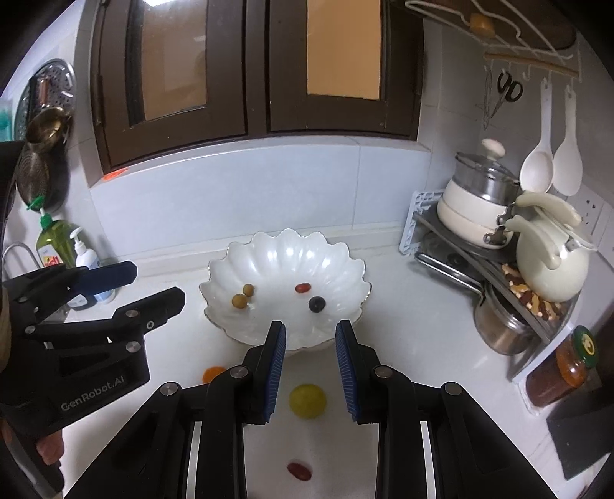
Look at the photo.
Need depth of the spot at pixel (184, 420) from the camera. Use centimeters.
roughly 5.8 centimeters
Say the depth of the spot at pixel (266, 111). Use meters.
roughly 0.398 meters
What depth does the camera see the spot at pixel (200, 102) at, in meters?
roughly 0.365 meters
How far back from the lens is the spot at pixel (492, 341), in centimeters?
roughly 32.3 centimeters
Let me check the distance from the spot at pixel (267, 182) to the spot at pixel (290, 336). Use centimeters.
roughly 28.4 centimeters
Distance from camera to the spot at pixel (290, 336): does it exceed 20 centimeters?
yes
